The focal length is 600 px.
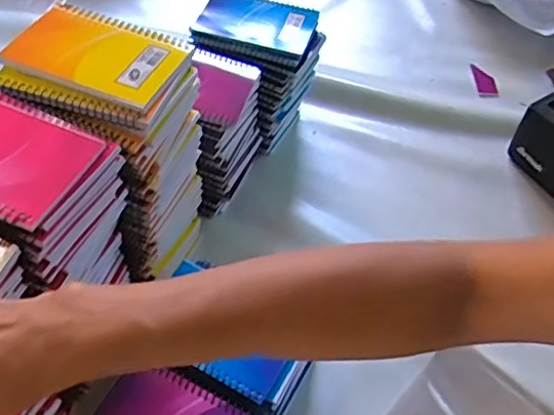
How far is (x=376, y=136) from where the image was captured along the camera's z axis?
31.64 inches

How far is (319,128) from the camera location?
800 millimetres

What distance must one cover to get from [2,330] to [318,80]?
62.9 centimetres

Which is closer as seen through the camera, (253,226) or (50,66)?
(50,66)

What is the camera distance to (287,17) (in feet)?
2.205

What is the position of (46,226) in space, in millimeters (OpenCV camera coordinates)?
(-147, 11, 391)

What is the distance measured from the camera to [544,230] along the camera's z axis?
722 mm

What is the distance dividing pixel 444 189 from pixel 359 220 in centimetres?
12.8

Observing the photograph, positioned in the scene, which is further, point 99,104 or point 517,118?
point 517,118

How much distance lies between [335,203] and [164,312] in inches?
17.19

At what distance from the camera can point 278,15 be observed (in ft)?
2.227

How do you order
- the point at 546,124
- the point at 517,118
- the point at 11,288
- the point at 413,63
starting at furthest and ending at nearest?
the point at 413,63 → the point at 517,118 → the point at 546,124 → the point at 11,288

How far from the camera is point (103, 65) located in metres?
0.463

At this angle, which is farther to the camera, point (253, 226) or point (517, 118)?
point (517, 118)

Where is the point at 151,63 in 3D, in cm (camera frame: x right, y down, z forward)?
(-10.0, -11.6, 47.1)

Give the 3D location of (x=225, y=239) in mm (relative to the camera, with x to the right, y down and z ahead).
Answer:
(-61, 35, 721)

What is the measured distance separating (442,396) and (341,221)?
21.6 cm

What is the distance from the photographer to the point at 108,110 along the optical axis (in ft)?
1.462

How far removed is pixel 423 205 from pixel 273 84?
0.770 feet

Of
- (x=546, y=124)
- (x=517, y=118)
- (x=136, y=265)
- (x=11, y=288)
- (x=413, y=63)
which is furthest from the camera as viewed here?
(x=413, y=63)

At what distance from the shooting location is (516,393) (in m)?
0.595

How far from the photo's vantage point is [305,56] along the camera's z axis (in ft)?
2.205

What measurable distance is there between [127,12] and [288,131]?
1.121 ft
